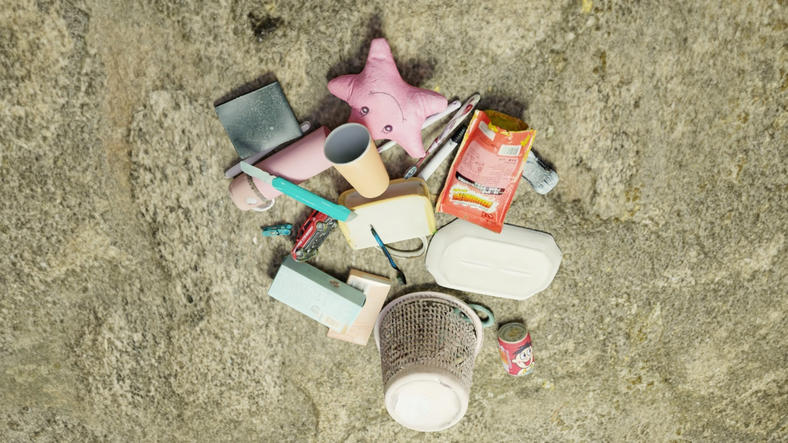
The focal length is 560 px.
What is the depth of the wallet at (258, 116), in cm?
92.8
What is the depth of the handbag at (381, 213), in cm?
102.5
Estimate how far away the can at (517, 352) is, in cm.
117.0
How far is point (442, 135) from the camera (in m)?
0.941
